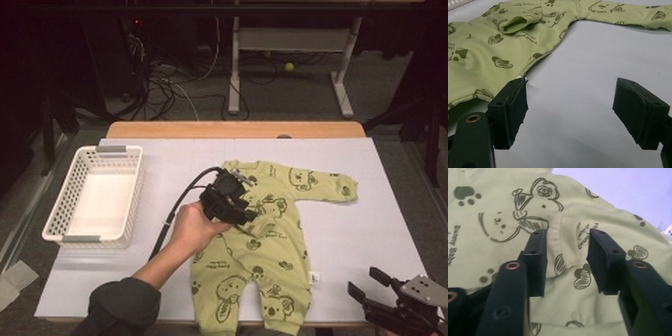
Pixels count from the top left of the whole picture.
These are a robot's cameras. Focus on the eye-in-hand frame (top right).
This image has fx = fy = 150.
Query: Less than 5 in between the lens and the table near <592, 70>?
Result: No.
Query: Less than 3 in between the lens and the point at <628, 77>?
Result: No.
Query: Less than 10 in between the lens and the point at <619, 67>?
Result: Yes.
Query: Less than 3 in between the lens and the point at <608, 127>?
Result: No.
Query: Less than 20 in between the lens and the point at <652, 41>?
Result: Yes.
Query: Less than 10 in between the lens and the point at <566, 142>?
Result: Yes.
Query: Please report the distance between the lens and the point at <659, 11>. In inches, please. Number only.
Result: 9.9
Query: The point at <544, 85> is how far from the camera? In inches, please. Number only.
Result: 7.1
